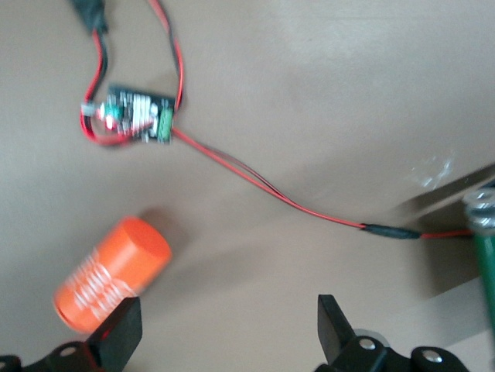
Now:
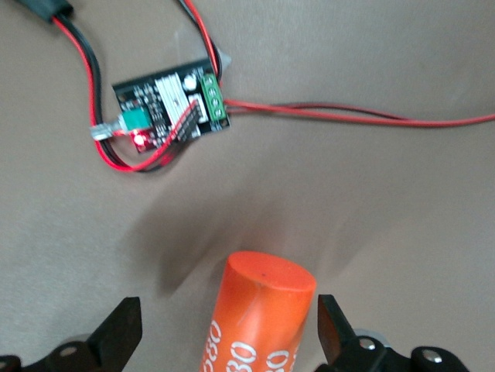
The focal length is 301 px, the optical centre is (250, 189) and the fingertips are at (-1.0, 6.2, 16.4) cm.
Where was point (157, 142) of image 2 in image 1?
[120, 132]
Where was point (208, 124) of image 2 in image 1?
[156, 138]
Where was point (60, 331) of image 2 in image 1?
out of view
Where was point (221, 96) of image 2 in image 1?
[170, 125]
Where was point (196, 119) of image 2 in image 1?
[149, 131]
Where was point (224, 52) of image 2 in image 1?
[187, 96]
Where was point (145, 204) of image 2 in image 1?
[95, 163]
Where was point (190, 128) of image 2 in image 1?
[143, 134]
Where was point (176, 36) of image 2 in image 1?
[162, 73]
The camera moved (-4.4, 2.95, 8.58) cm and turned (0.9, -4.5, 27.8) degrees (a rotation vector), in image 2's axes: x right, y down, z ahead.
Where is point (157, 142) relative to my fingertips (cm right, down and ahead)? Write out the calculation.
Match in image 1: (120, 132)
Lens distortion: small
With the camera's turn undone = (120, 132) rotated by (-0.9, 4.5, -27.8) degrees = (137, 198)
Parallax in y = 198 - 142 = 56 px
Pixels from centre = 198 - 189 = 9 px
Depth = (focal length * move down - pixels from centre * move ahead) / parallax = (301 * 2.95 - 9 * 8.58) / 56 = (887.95 - 77.22) / 56 = 810.73 / 56 = 14.5 cm
Right of the camera = (x - centre x) * depth / focal length = (157 - 250) * 14.5 / 301 = -4.5 cm
Down from the camera = (y - centre y) * depth / focal length = (142 - 189) * 14.5 / 301 = -2.3 cm
From the fingertips = (right, down, depth) - fingertips = (-4.5, -2.3, 14.5) - (-1.0, 6.2, 16.4) = (-3.5, -8.5, -1.9) cm
Is that point where the fingertips would close? no
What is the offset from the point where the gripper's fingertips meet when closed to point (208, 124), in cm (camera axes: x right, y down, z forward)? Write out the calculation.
Match in image 1: (156, 138)
Lens distortion: small
With the camera's turn undone = (156, 138) rotated by (-0.9, 4.5, -27.8) degrees = (169, 187)
Parallax in y = 187 - 124 = 63 px
Pixels from centre = 187 - 189 = -2 px
Depth = (focal length * move down - pixels from centre * move ahead) / parallax = (301 * 2.95 - (-2) * 8.58) / 63 = (887.95 - (-17.16)) / 63 = 905.11 / 63 = 14.4 cm
Right of the camera = (x - centre x) * depth / focal length = (208 - 250) * 14.4 / 301 = -2.0 cm
Down from the camera = (y - centre y) * depth / focal length = (124 - 189) * 14.4 / 301 = -3.1 cm
From the fingertips = (right, down, depth) - fingertips = (-2.0, -3.1, 14.4) - (-1.0, 6.2, 16.4) = (-1.0, -9.3, -2.0) cm
Is that point where the fingertips would close? no
